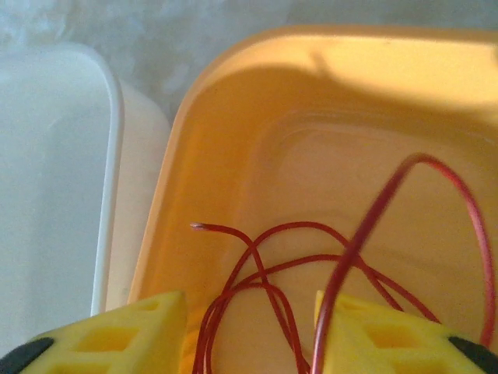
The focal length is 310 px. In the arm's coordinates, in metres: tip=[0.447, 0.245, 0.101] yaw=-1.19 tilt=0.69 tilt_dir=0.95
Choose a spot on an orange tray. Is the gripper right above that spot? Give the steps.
Orange tray: at (298, 124)
Going straight down, the gripper lands at: (311, 270)
Offset right in the picture ≈ -0.003 m
Offset up in the picture ≈ 0.082 m
Picture right, in the arm's axes = (cos(yaw), sin(yaw)) = (cos(-1.19), sin(-1.19)) = (0.372, -0.928)
Picture up, in the arm's axes = (-sin(yaw), cos(yaw)) = (0.928, 0.372)
Move = offset right × picture right + offset up × picture up = -0.003 × (0.372, -0.928) + 0.082 × (0.928, 0.372) = (0.075, 0.033) m
Target = tip + move = (0.447, 0.245) + (0.075, 0.033) = (0.522, 0.278) m
Distance to move = √(0.075² + 0.033²) = 0.082 m
Lined up (within 0.02 m)? 0.082 ≥ 0.02, so no
